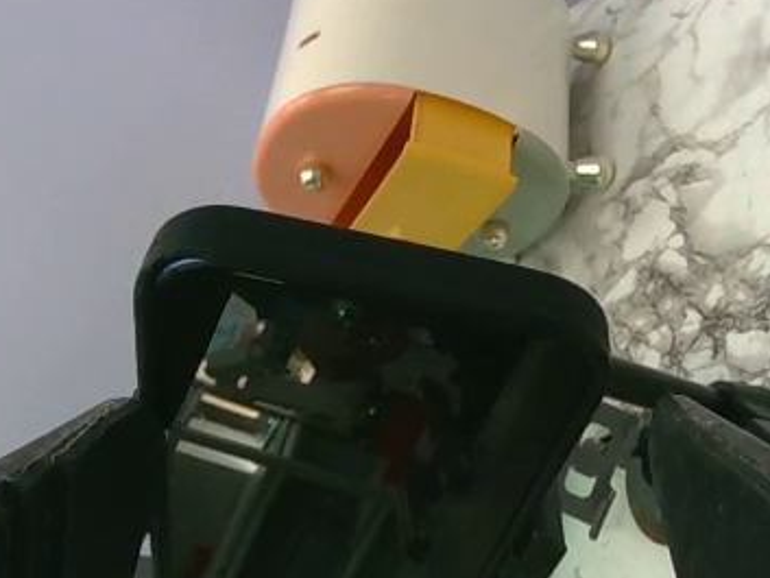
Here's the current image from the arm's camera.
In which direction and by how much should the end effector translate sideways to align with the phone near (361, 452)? It comes to 0.3 inches left.
